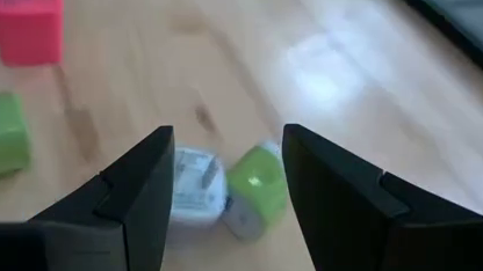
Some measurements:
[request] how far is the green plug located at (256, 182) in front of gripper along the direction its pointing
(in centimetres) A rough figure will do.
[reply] About 4 cm.
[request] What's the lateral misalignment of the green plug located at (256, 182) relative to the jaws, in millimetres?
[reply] Best guess: 12 mm right.
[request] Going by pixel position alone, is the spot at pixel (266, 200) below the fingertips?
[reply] Yes.
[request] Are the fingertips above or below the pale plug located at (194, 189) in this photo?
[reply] The fingertips appear above the pale plug located at (194, 189) in the photo.
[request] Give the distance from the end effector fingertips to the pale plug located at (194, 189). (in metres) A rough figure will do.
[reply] 0.04 m in a straight line.
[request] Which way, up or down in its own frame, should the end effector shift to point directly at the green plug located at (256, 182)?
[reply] It's down in the gripper's frame.
